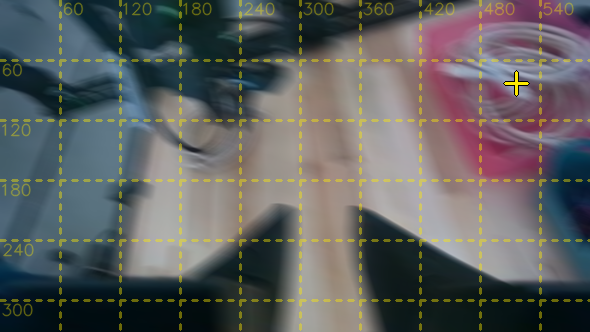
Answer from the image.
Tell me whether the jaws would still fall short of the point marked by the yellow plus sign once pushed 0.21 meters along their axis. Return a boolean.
True
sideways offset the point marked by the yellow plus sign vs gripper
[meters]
0.260 meters to the right to line up with the point marked by the yellow plus sign.
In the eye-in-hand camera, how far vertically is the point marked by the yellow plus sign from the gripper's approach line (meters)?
Just 0.025 meters up.
